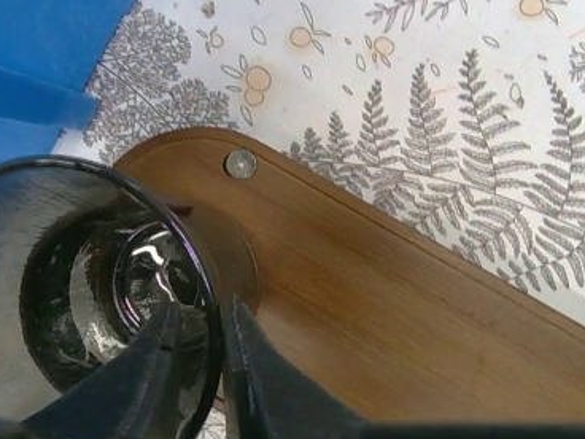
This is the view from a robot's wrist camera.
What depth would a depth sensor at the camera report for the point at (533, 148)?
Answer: The point at (533, 148) sits about 25.7 centimeters away.
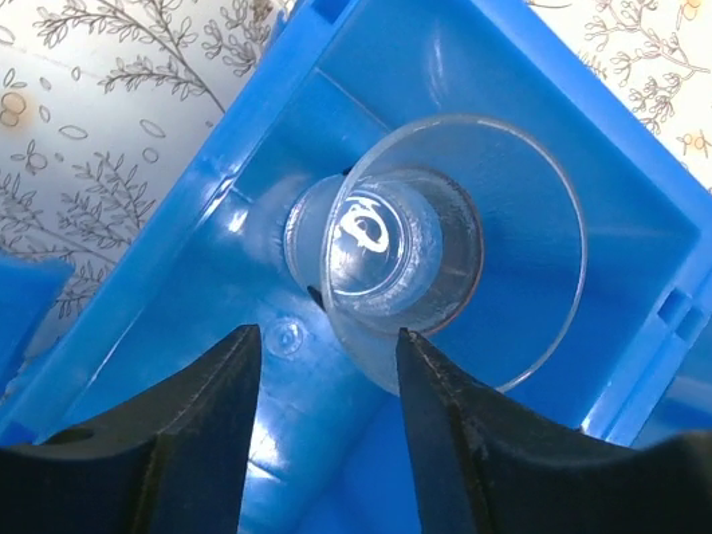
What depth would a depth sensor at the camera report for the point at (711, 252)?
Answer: The point at (711, 252) sits about 17.6 centimeters away.
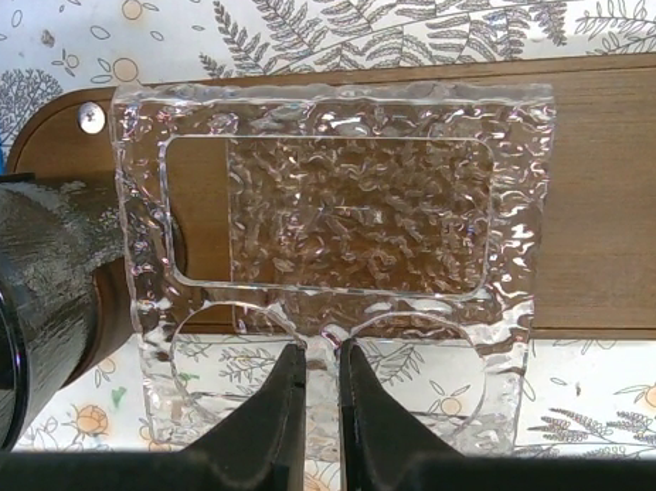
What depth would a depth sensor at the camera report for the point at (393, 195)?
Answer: The point at (393, 195) sits about 13.2 centimeters away.
